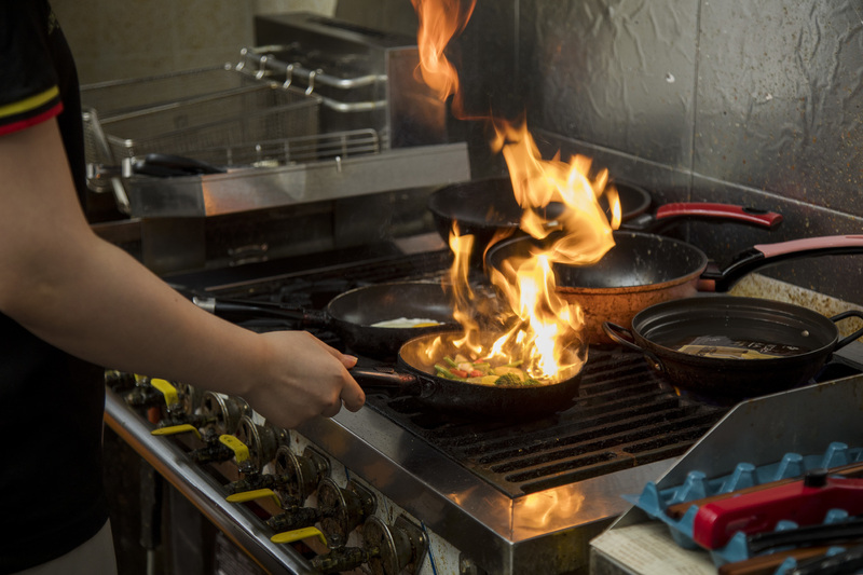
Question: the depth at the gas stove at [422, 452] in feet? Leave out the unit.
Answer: 4.9

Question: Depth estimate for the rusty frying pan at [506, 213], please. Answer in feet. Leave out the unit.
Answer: 7.3

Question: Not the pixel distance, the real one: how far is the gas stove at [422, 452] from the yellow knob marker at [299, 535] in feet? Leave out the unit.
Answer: 0.6

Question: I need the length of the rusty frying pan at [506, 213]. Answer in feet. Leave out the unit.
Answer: 1.7

